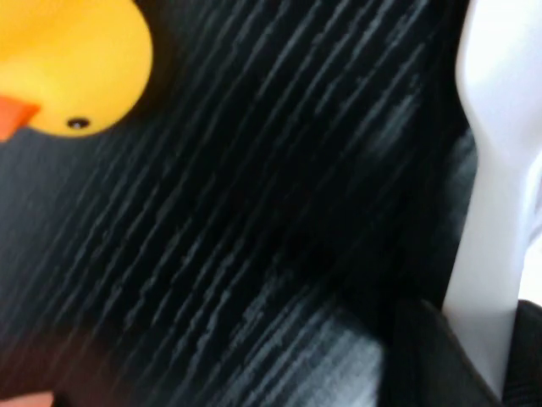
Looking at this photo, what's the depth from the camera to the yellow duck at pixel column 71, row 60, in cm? 8.5 cm
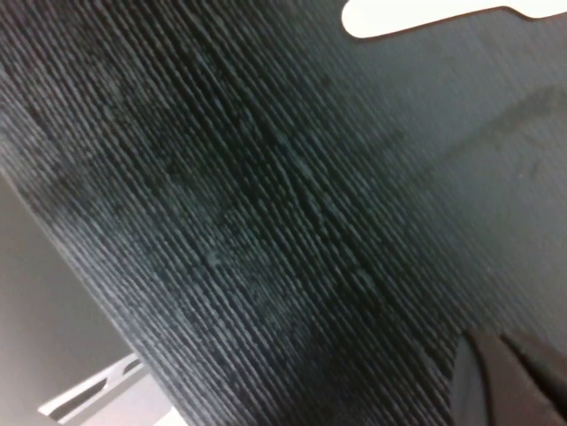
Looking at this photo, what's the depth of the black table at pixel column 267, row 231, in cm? 31.1 cm
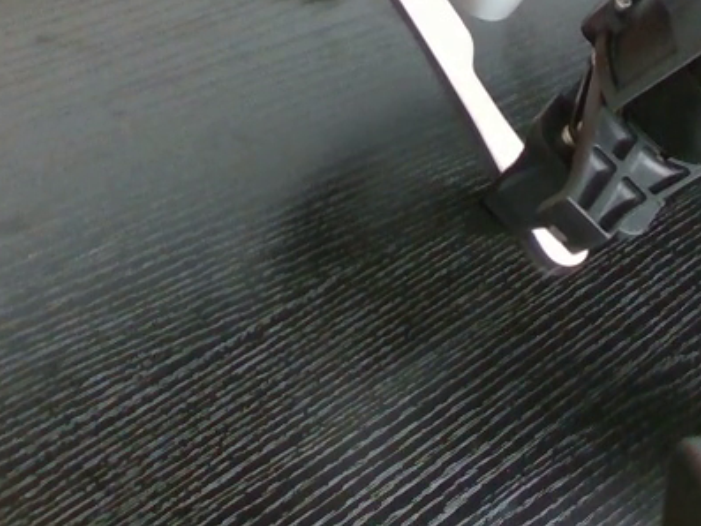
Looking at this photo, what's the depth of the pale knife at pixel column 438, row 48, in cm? 46.9 cm
